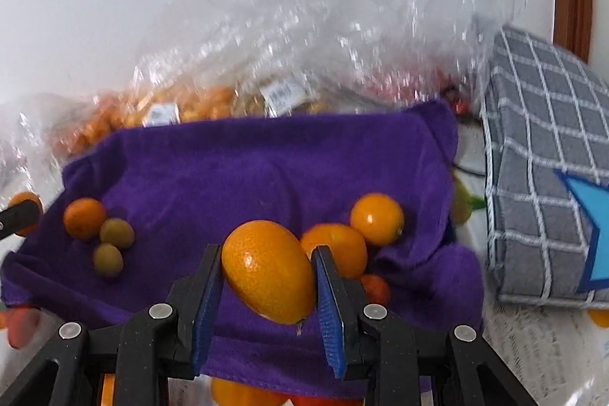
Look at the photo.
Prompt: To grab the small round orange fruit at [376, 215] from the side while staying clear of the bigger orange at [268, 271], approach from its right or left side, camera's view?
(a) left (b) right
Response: b

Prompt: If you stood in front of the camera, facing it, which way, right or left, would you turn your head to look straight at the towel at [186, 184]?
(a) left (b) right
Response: b

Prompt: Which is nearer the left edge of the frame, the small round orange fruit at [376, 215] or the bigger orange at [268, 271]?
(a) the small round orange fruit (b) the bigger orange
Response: b

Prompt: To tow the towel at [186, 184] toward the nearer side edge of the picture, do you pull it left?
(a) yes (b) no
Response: a

